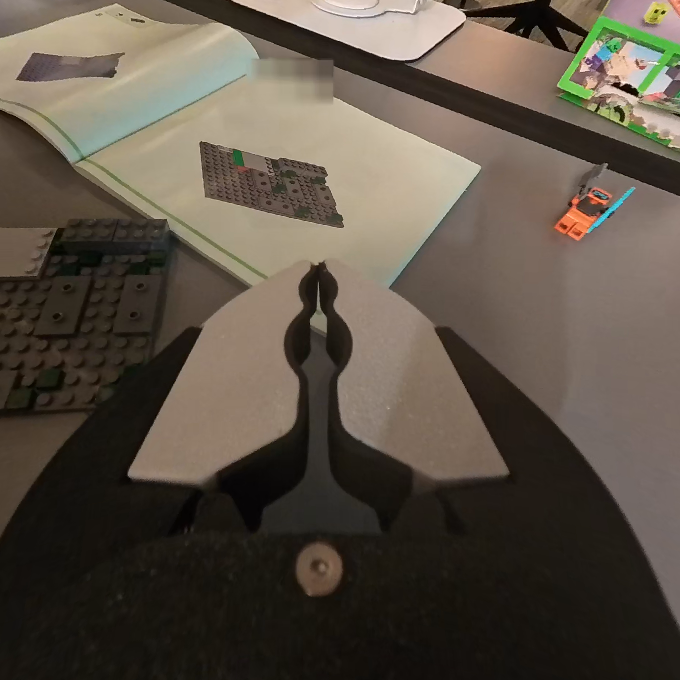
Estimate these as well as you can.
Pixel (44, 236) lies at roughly 18.9 centimeters from the camera.
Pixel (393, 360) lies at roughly 8.8 centimeters from the camera.
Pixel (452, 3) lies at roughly 216.9 centimeters from the camera.
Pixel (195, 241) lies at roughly 20.2 centimeters from the camera.
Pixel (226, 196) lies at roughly 22.3 centimeters from the camera.
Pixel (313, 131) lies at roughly 26.5 centimeters from the camera.
